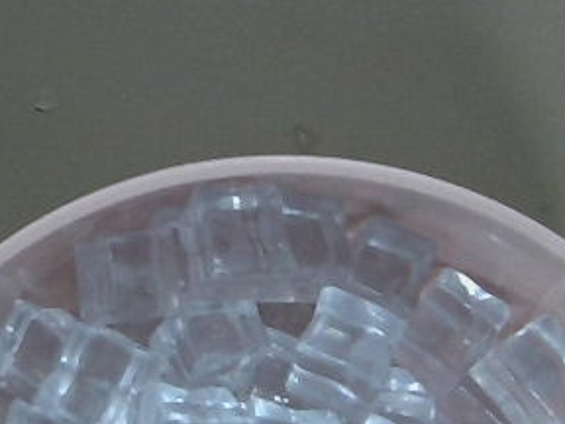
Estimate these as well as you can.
**Between the spot at <371, 254> and the spot at <208, 97>, which is nearer the lens? Reply in plain English.**
The spot at <371, 254>, it seems.

**Give the depth of the spot at <562, 332> relative to the camera. Report lengths in cm. Reply in plain English.**
Depth: 23.5 centimeters.

**Give me the depth of the spot at <42, 407>. Report lengths in cm. Reply in plain English.**
Somewhere near 23.0 centimeters.

**Give the 3D distance separating the spot at <371, 254> and the spot at <216, 385>. Report lengths in cm. Reply in plain English.**
Close to 5.2 centimeters.

**What's the z-distance of the spot at <0, 303> from the camera? Report lengths in cm. Reply in plain English.**
22.6 centimeters.

**I'm wondering how far the spot at <208, 97> is from the spot at <562, 332>. Report lengths in cm. Reply in plain English.**
About 11.8 centimeters, straight-line.

